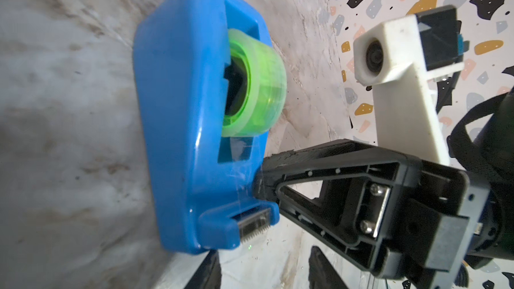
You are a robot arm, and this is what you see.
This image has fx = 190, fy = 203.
the blue tape dispenser at (x=175, y=117) distance from fingertips:
3 inches
